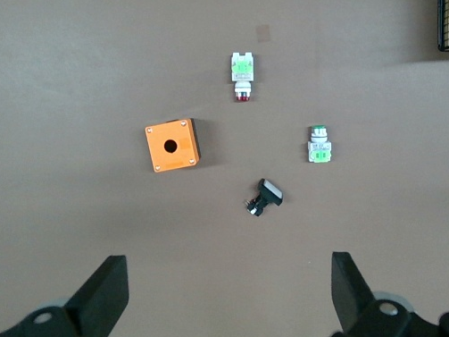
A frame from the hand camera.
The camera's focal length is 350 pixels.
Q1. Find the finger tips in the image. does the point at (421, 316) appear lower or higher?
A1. Lower

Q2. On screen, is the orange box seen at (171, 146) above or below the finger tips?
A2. Above

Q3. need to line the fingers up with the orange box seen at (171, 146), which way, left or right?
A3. left

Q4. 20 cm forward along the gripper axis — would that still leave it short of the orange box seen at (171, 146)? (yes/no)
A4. Yes

